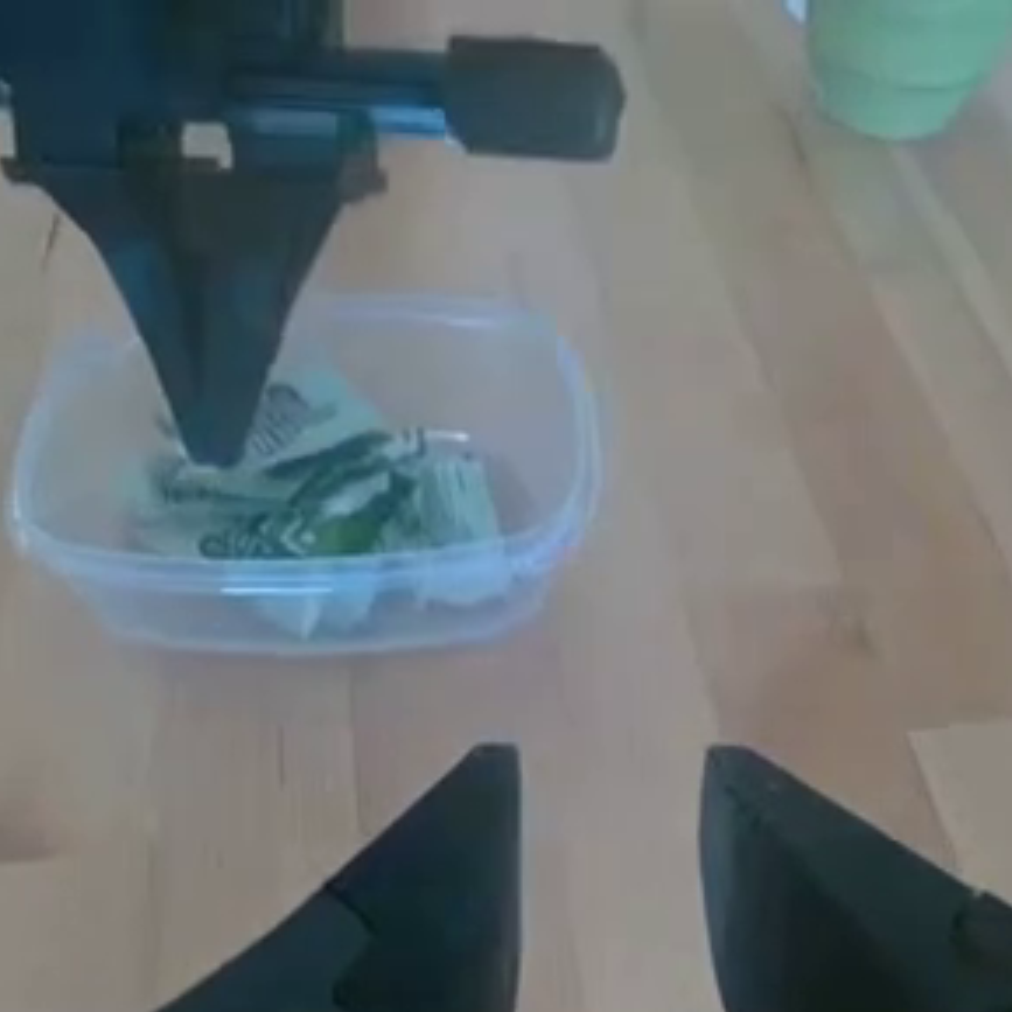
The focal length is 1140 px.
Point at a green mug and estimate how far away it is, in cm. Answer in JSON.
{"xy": [901, 82], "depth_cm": 43.0}
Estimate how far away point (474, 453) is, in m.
0.332
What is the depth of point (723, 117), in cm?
46.2
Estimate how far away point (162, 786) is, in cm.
27.9
